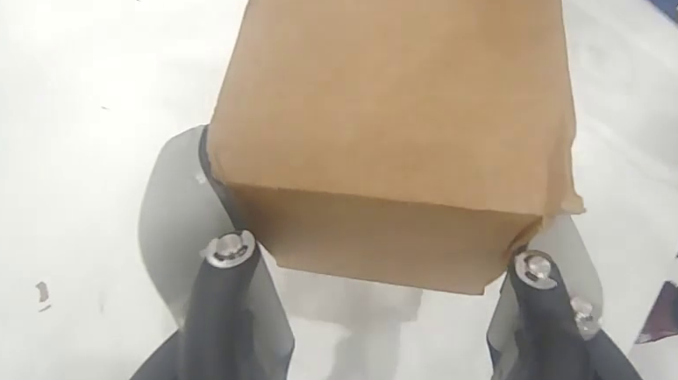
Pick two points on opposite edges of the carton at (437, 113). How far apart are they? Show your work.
Real size ≈ 7.5 cm
Edge pixels: (220, 90), (575, 129)
Apparent size = √((575 − 220)² + (129 − 90)²) = 357 px
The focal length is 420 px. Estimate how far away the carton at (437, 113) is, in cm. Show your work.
Distance from the camera = focal length × real size / apparent size = 420 × 7.5 / 357 = 8.8 cm
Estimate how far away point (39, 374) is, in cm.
14.9
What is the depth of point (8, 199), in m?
0.174
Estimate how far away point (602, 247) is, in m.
0.251
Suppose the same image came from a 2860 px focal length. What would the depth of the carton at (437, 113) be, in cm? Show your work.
Distance from the camera = focal length × real size / apparent size = 2860 × 7.5 / 357 = 60.1 cm
